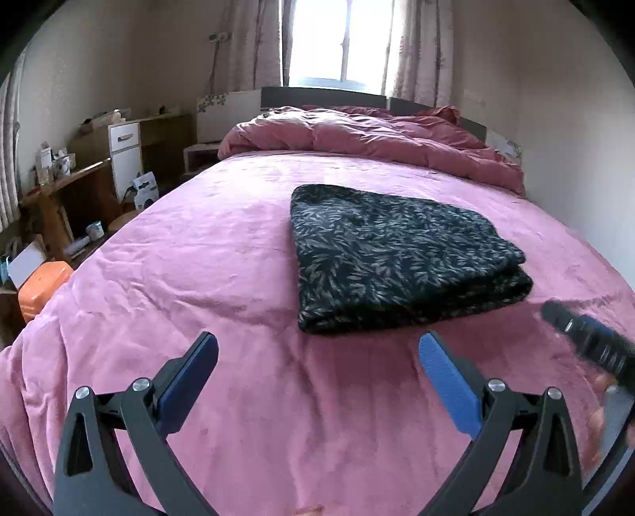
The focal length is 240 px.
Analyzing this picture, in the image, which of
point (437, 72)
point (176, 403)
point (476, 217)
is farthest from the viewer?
point (437, 72)

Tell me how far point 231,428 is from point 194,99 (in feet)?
7.789

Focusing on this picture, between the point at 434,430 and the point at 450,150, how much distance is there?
1400 mm

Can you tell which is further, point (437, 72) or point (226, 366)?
point (437, 72)

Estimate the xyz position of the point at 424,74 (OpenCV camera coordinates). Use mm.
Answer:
(948, -1696, 1494)

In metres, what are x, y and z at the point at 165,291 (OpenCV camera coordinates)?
(-0.179, 0.029, 0.250)

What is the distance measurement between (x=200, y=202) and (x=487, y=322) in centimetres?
58.0

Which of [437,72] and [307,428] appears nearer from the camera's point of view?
[307,428]

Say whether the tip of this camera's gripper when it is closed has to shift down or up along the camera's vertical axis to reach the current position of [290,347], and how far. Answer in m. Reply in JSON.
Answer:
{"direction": "down", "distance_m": 0.037}

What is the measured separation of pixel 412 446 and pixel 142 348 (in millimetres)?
247

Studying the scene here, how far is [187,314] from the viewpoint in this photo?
22.6cm

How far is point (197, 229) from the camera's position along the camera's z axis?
1.271 feet

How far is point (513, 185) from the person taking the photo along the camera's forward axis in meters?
1.138

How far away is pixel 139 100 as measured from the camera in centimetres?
138.4

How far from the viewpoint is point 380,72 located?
157.6cm

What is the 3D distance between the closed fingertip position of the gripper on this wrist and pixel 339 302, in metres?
0.075

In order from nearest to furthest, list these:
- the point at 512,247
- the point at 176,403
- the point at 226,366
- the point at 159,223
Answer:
1. the point at 176,403
2. the point at 226,366
3. the point at 512,247
4. the point at 159,223

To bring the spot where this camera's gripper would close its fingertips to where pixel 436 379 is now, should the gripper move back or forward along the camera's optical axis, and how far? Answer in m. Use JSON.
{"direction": "back", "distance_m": 0.041}

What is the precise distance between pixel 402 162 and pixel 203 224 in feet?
3.475

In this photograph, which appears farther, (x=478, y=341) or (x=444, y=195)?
(x=444, y=195)

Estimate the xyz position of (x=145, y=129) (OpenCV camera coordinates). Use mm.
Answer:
(-1334, -1067, 1328)

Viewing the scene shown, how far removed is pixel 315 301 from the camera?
0.214 meters

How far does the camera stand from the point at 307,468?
12.1 cm

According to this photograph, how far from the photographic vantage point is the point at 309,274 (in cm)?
23.5

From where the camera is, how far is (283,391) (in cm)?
17.3

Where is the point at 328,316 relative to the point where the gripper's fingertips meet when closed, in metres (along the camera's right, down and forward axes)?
(0.010, 0.008, 0.076)

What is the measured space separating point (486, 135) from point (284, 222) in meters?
2.458
